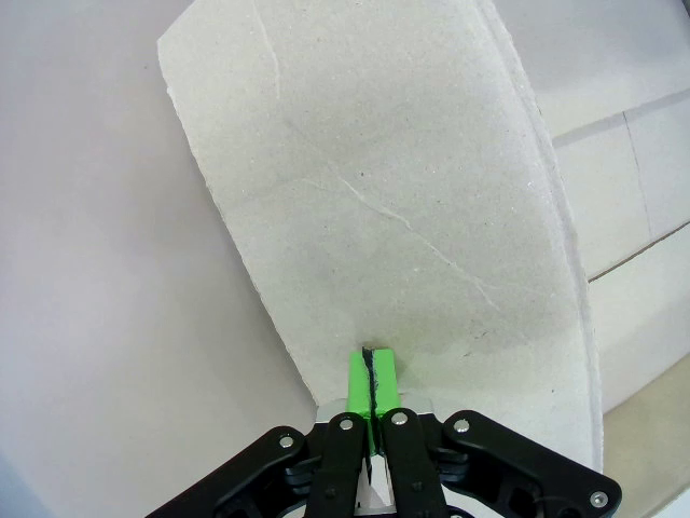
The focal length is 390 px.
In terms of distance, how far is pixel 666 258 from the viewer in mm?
219

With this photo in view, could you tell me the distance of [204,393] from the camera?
0.23 meters

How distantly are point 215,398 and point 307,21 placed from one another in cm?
21.8

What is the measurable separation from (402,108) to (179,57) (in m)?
0.11

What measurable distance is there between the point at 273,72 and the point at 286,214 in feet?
0.18

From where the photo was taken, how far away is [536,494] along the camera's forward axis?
0.07 m

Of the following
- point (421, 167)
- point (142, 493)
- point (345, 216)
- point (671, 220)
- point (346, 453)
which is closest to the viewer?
point (346, 453)

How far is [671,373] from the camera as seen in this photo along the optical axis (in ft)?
0.79

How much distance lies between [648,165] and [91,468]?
0.49 meters

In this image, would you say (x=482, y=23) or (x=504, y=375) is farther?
(x=504, y=375)

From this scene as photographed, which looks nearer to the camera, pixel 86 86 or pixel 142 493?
pixel 86 86

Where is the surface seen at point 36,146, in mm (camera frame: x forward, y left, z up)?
(187, 197, 76)

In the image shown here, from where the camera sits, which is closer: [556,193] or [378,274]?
[556,193]

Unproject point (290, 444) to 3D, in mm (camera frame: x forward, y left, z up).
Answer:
(96, 14, -48)

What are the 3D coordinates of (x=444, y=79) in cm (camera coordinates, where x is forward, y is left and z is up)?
(10.3, -3.0, 5.4)

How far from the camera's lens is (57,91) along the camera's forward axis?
179 millimetres

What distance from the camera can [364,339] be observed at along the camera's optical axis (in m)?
0.15

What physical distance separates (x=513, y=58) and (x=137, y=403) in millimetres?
283

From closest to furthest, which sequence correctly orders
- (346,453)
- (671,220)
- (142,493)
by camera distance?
(346,453)
(671,220)
(142,493)

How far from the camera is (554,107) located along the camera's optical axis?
19.2 centimetres

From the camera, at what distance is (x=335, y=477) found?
0.08 meters

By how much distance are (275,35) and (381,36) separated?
0.04 metres

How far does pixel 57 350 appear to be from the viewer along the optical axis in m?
0.22
